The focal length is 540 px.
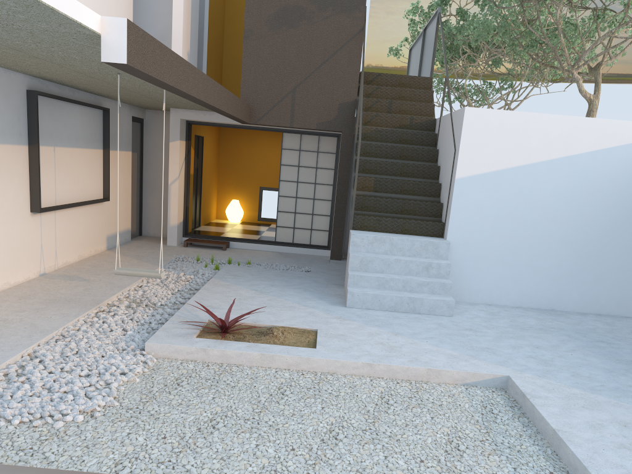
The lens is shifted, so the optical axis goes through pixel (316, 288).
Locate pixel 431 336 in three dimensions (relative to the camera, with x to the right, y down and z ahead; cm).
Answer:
(108, 45, 513)

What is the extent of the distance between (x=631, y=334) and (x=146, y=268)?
583cm

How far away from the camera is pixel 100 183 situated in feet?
25.4

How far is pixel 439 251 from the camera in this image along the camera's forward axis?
633cm

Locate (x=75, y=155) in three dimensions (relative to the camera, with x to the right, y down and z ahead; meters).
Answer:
(-3.04, -1.68, 6.90)

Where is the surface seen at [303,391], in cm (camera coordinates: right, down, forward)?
(-9, 74, 392)

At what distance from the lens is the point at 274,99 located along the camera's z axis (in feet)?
26.9

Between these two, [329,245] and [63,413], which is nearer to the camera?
[63,413]

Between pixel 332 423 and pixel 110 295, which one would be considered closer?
pixel 332 423

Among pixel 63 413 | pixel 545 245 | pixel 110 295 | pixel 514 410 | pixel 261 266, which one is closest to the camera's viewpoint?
pixel 63 413

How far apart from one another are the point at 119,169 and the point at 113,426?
6131 mm

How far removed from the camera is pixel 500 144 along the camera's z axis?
620 cm

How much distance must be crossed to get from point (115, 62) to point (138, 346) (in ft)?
7.16

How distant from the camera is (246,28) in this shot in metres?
7.98

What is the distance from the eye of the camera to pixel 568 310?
260 inches

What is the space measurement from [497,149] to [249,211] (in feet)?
22.4

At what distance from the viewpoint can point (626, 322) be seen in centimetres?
632

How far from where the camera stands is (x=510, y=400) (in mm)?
4092

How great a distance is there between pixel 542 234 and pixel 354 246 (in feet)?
7.29

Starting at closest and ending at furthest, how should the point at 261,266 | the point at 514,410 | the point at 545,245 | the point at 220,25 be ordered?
the point at 514,410 < the point at 545,245 < the point at 261,266 < the point at 220,25

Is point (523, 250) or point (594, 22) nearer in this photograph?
point (523, 250)

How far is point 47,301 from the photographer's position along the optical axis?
211 inches

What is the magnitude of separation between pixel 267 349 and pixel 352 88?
17.0 ft
